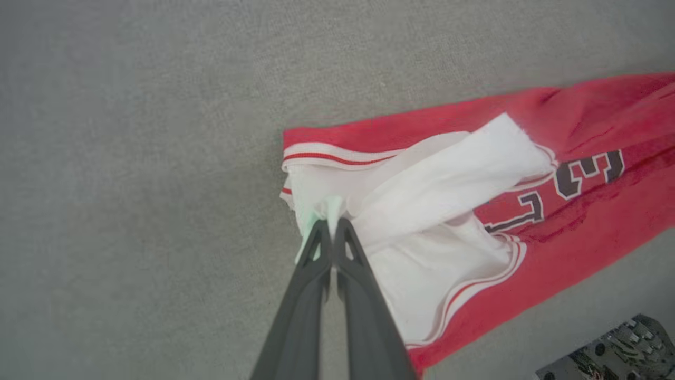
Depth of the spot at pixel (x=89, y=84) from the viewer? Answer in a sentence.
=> From the lens, the spot at pixel (x=89, y=84) is about 19.5cm away.
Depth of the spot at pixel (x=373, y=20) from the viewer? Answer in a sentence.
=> From the lens, the spot at pixel (x=373, y=20) is about 21.4cm away.
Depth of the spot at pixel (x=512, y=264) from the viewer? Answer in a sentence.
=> From the lens, the spot at pixel (x=512, y=264) is about 19.7cm away.
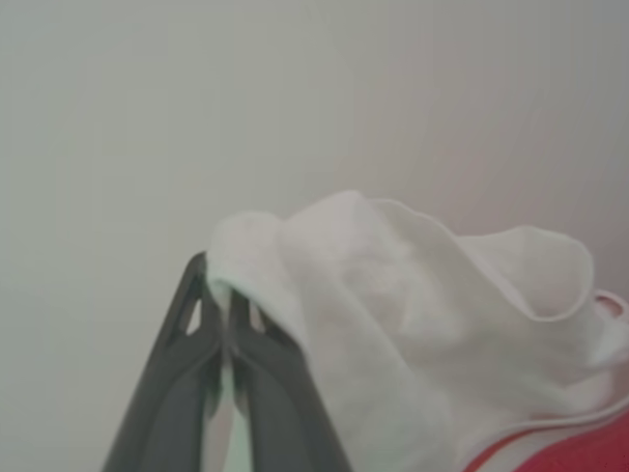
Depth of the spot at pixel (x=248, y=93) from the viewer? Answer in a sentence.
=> From the lens, the spot at pixel (x=248, y=93) is about 26.0cm away.
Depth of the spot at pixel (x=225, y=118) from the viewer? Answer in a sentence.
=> From the lens, the spot at pixel (x=225, y=118) is about 26.0cm away.
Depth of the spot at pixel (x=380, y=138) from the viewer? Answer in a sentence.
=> From the lens, the spot at pixel (x=380, y=138) is about 27.9cm away.
